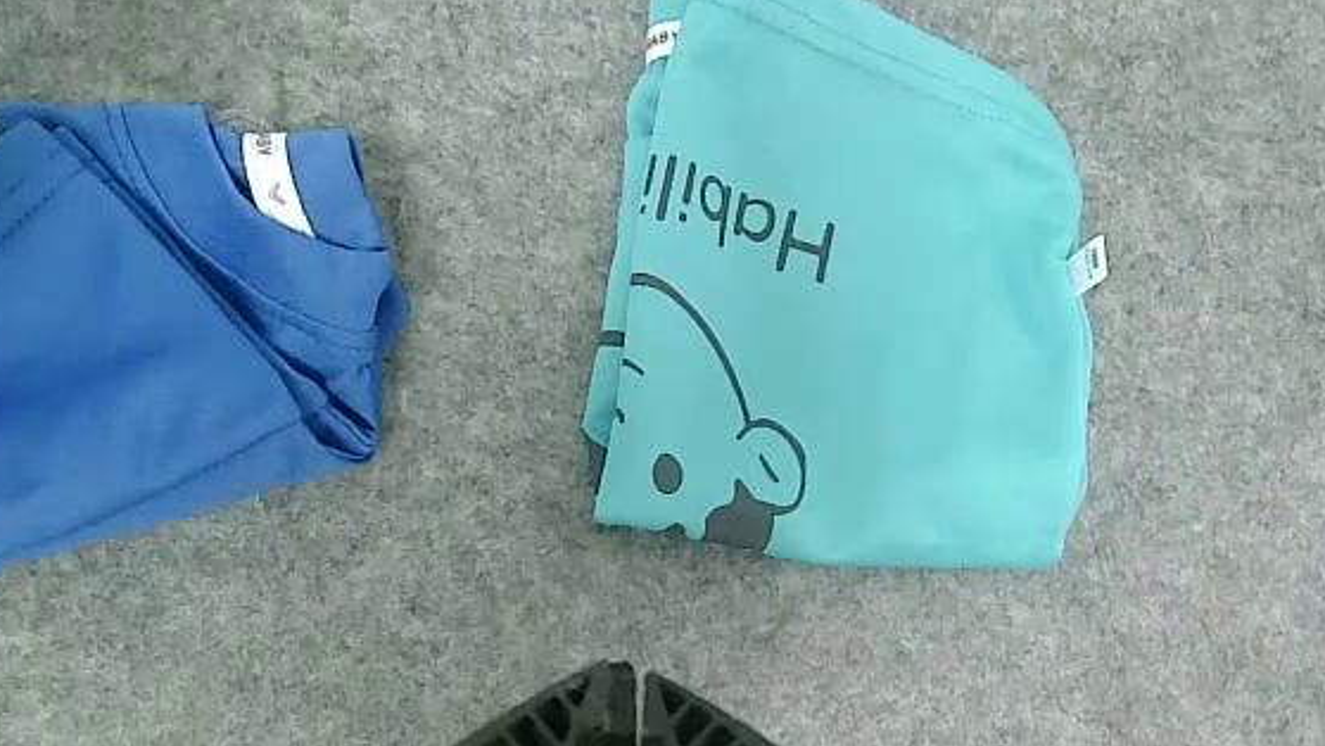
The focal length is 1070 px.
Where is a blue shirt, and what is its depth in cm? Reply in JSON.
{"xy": [96, 333], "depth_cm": 25.8}
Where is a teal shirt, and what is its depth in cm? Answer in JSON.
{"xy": [853, 307], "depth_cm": 32.4}
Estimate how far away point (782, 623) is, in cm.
32.5
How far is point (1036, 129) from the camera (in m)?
0.344
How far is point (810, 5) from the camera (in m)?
0.312
